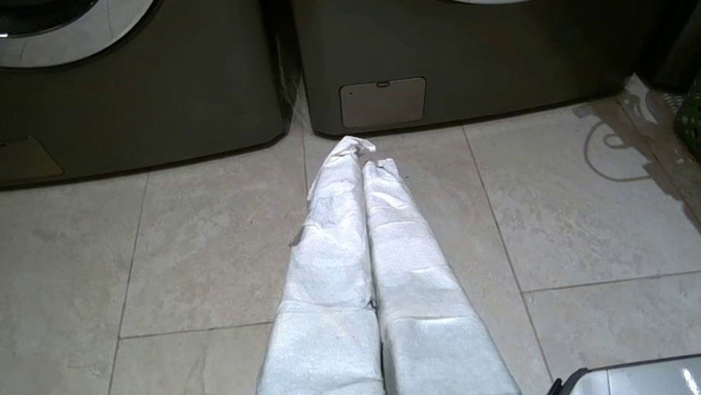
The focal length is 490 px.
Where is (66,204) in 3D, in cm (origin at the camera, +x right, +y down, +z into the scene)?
(-58.5, 1.4, 95.0)

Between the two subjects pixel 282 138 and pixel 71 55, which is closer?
pixel 71 55

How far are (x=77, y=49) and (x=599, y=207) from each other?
0.934 metres

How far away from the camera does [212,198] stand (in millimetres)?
953

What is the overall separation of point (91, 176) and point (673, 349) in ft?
3.588

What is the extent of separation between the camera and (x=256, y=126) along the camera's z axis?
0.968 metres

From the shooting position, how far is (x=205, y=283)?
841 mm

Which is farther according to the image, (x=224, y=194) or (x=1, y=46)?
(x=224, y=194)

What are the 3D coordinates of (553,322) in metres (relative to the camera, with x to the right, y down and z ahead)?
(0.315, 0.194, 0.777)

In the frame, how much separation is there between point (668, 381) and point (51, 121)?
97.3 centimetres

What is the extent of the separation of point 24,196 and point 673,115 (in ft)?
4.451

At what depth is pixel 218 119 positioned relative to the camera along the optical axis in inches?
36.46

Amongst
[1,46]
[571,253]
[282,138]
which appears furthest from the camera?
[282,138]

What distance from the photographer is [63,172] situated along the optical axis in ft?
3.098

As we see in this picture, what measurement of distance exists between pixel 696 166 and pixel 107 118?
3.613 feet

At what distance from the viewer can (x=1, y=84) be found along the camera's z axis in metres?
0.760

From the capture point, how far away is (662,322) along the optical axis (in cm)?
76.8

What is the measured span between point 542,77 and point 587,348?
20.18 inches

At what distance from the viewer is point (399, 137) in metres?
1.030

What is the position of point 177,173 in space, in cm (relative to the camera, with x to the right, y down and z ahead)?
(-36.7, -5.2, 99.6)

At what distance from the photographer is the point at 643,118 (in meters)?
1.025

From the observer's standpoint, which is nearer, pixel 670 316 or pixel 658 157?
pixel 670 316

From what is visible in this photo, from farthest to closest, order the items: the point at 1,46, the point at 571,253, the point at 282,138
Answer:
the point at 282,138, the point at 571,253, the point at 1,46
